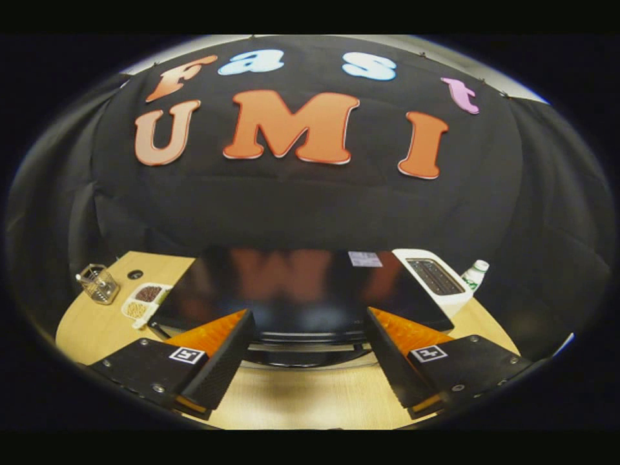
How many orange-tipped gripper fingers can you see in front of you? I can see two orange-tipped gripper fingers.
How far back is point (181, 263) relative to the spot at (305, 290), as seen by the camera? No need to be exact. 0.35 m
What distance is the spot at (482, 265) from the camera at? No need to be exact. 0.40 m
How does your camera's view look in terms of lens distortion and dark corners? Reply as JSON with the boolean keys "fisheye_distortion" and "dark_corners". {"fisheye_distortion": true, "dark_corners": true}
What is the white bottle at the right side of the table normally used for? A bottle like that is normally used for holding and pouring out a liquid.
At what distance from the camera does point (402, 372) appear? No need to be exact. 0.07 m
